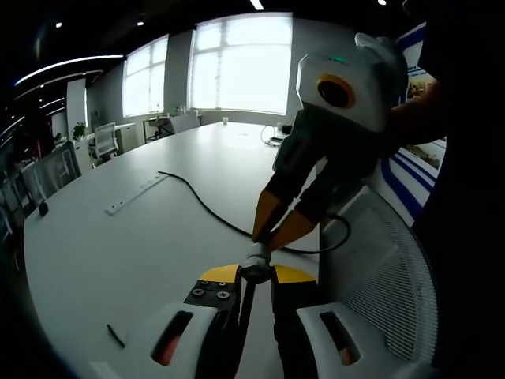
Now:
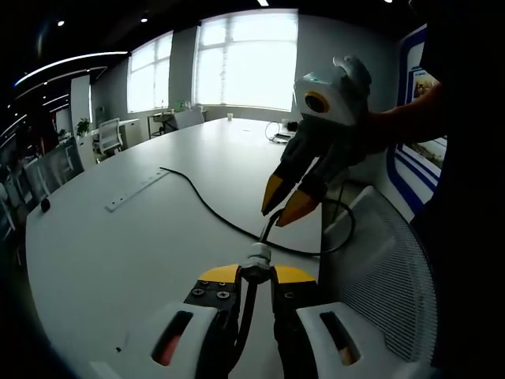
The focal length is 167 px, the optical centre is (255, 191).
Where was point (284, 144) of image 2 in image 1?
[278, 147]
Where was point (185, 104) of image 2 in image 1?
[181, 108]
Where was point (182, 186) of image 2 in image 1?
[181, 190]
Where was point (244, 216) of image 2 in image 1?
[242, 218]
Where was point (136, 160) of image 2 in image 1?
[133, 165]
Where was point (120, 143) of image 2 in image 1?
[116, 147]
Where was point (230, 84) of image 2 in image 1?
[225, 89]
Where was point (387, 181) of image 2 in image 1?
[382, 182]
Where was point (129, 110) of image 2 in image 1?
[125, 115]
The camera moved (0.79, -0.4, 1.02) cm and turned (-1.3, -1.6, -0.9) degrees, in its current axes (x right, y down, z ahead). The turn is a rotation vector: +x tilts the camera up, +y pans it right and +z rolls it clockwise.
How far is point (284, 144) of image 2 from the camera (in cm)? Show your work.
In image 1: (278, 147)
Lens distortion: small
With the camera's turn undone = (278, 147) rotated by (1.3, 1.6, 0.9) degrees = (284, 143)
Disparity in y = 143 - 144 = -1 px, too small to triangulate
Depth ~ 103.8 cm
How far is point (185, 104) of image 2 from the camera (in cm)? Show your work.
In image 1: (181, 108)
Lens distortion: too large to triangulate
Depth ~ 266.8 cm
